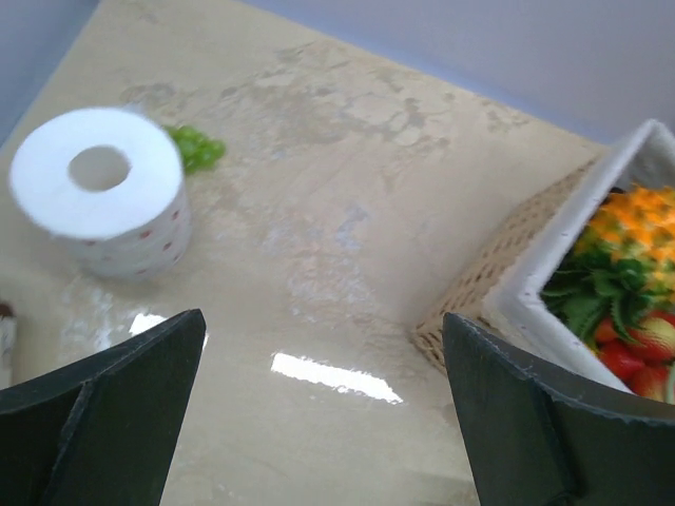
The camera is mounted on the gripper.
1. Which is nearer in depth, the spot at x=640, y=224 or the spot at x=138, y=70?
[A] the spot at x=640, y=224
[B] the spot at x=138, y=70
[A]
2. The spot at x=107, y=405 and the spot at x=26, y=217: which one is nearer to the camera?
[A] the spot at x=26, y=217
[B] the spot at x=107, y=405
[B]
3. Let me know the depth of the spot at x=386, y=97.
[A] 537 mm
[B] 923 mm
[A]
